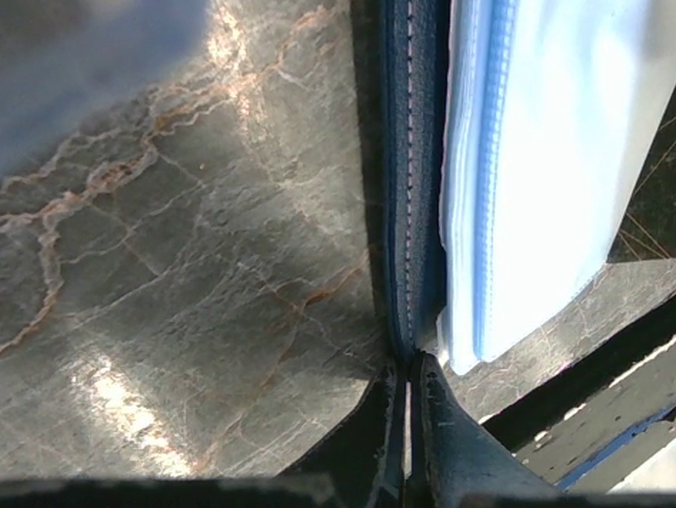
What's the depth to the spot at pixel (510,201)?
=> Approximately 11.8 cm.
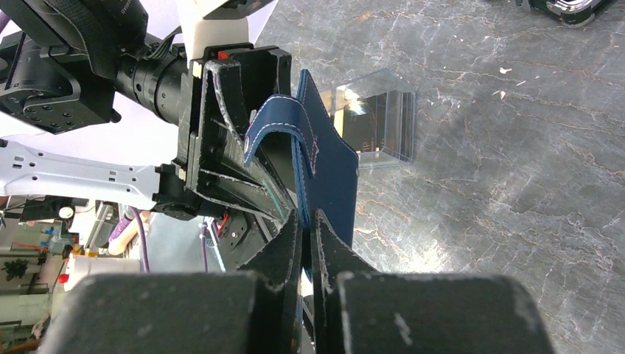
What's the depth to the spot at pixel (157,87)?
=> Approximately 23.4 cm.
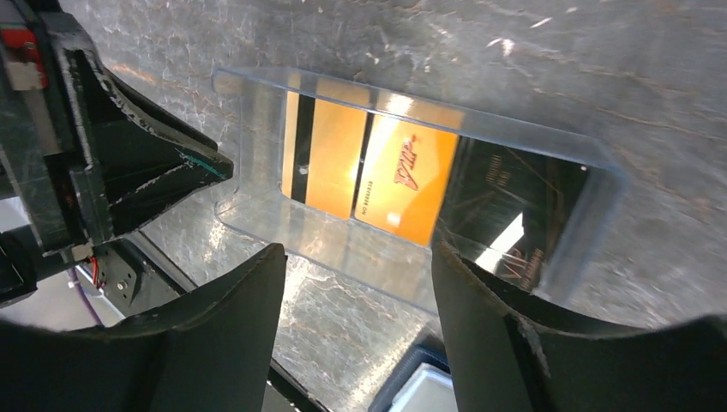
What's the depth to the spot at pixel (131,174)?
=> Approximately 18.2 cm.
